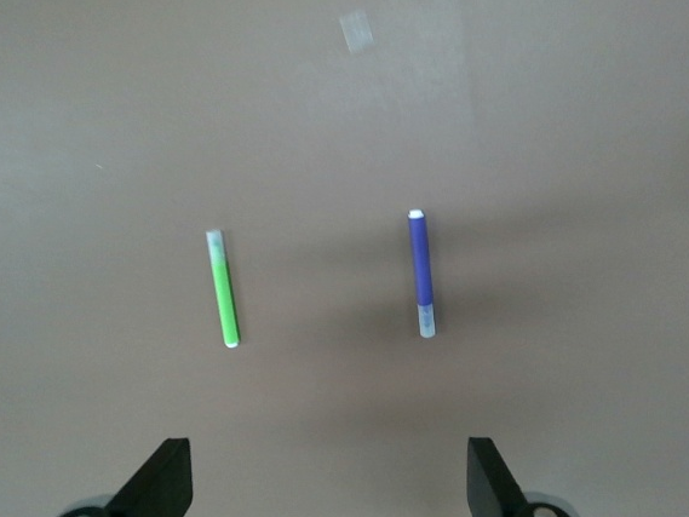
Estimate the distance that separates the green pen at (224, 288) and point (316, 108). About 21.3 cm apart.
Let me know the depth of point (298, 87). Looks like 45.3 cm.
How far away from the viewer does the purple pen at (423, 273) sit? Somewhere near 46.9 cm.
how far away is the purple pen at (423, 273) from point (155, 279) Just about 29.8 cm.
